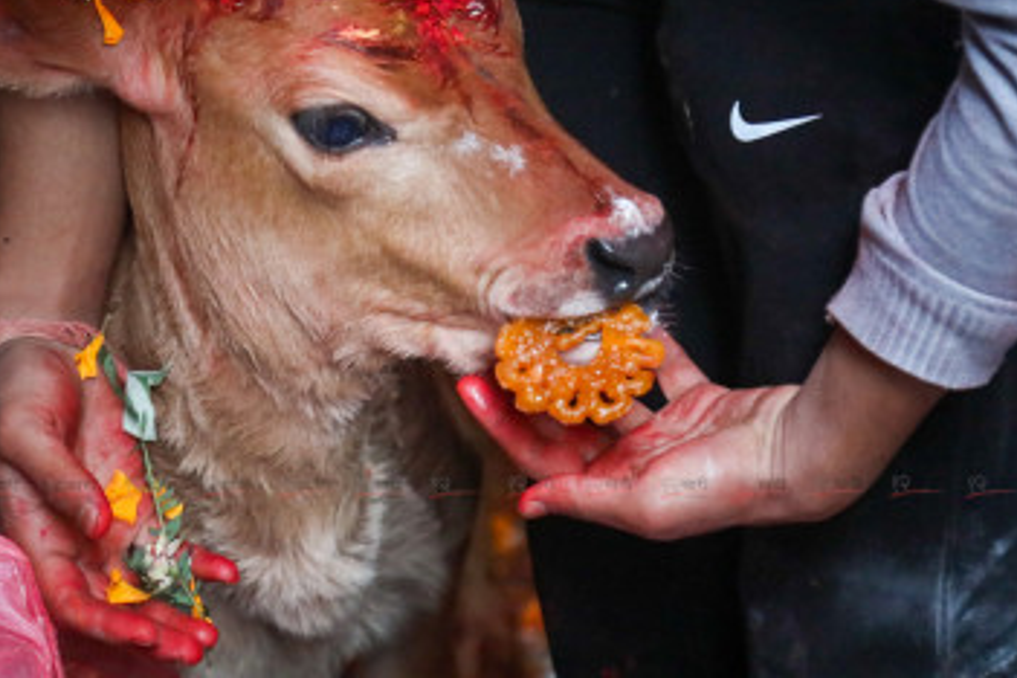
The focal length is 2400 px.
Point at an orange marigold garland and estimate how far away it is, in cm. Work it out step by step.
Position in the image: (126, 496)
Opposite edges: (102, 334), (175, 607)
Size in pixels = √((175 - 102)² + (607 - 334)²) = 283 px
True size ≈ 14.0 cm
Depth = focal length · true size / size in pixels = 2400 · 14.0 / 283 = 118.7 cm
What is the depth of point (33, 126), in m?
1.256
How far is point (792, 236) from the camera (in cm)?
115.9
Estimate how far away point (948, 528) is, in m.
1.178
